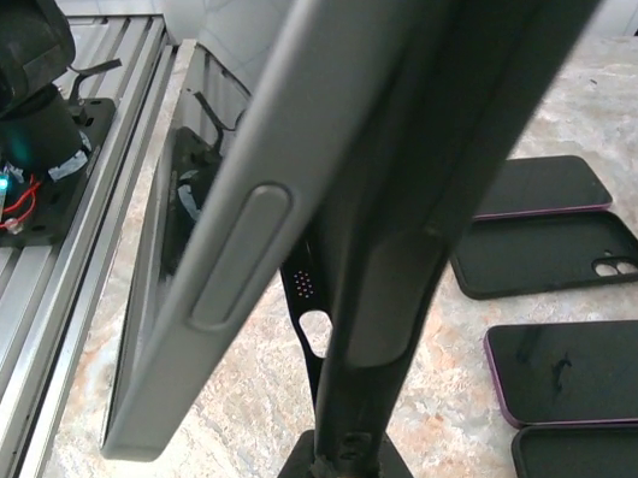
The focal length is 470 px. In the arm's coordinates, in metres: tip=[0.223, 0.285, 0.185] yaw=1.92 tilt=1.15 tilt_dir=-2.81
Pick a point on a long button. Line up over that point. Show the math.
Long button: at (240, 252)
Spot straight below the gripper: (344, 454)
Offset right in the picture ≈ -0.015 m
Offset up in the picture ≈ 0.008 m
Picture right, in the arm's axes = (cos(yaw), sin(yaw)) = (cos(1.92), sin(1.92)) = (-0.342, 0.940)
Picture up, in the arm's axes = (-sin(yaw), cos(yaw)) = (-0.940, -0.342)
Move = offset right × picture right + offset up × picture up = -0.015 × (-0.342, 0.940) + 0.008 × (-0.940, -0.342) = (-0.002, -0.017) m
New position = tip + move = (0.223, 0.285) + (-0.002, -0.017) = (0.221, 0.268) m
Distance to move = √((-0.002)² + (-0.017)²) = 0.017 m
Lined up before the move (within 0.02 m)? 0.017 < 0.02, so yes
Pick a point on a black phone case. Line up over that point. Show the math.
Black phone case: at (529, 255)
Spot straight below the gripper: (344, 454)
Offset right in the picture ≈ 0.148 m
Offset up in the picture ≈ 0.212 m
Picture right, in the arm's axes = (cos(yaw), sin(yaw)) = (cos(1.92), sin(1.92)) = (-0.342, 0.940)
Picture up, in the arm's axes = (-sin(yaw), cos(yaw)) = (-0.940, -0.342)
Move = offset right × picture right + offset up × picture up = 0.148 × (-0.342, 0.940) + 0.212 × (-0.940, -0.342) = (-0.250, 0.067) m
New position = tip + move = (0.223, 0.285) + (-0.250, 0.067) = (-0.027, 0.352) m
Distance to move = √((-0.250)² + 0.067²) = 0.259 m
Lined up before the move (within 0.02 m)? 0.259 ≥ 0.02, so no
